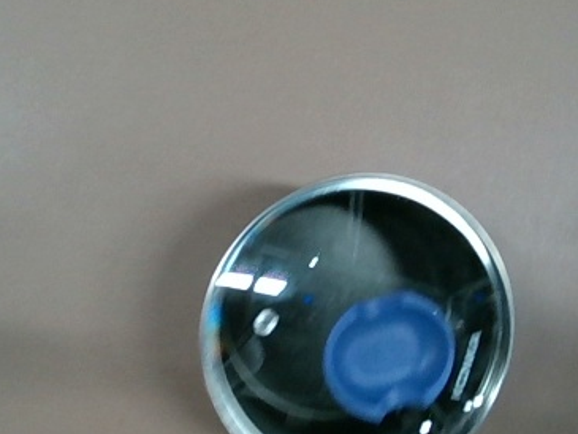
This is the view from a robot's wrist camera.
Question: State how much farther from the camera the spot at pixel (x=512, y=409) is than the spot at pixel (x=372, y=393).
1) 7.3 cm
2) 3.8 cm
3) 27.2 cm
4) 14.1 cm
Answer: 4

